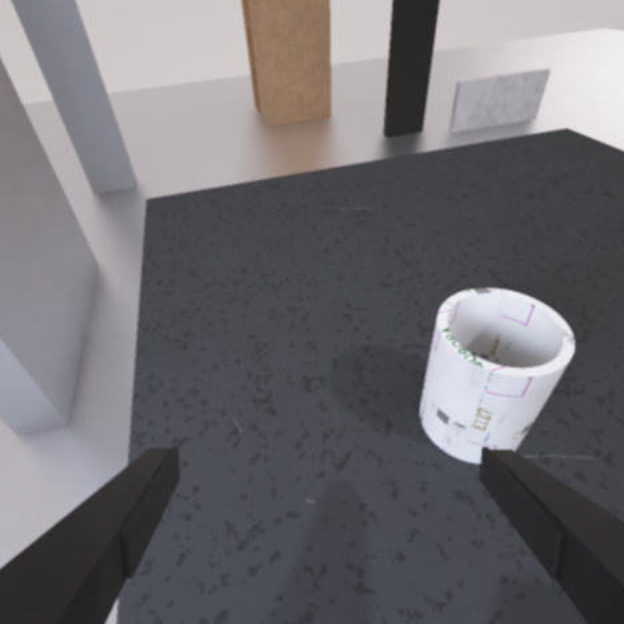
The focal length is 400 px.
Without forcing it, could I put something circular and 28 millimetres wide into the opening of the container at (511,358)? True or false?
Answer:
True
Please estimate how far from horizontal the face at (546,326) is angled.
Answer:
89 deg
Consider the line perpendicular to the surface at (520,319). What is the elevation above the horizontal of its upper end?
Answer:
0 deg
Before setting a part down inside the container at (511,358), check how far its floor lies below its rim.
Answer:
55 millimetres
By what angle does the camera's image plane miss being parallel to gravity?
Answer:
42 deg
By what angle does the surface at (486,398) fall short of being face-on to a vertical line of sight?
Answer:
89 deg
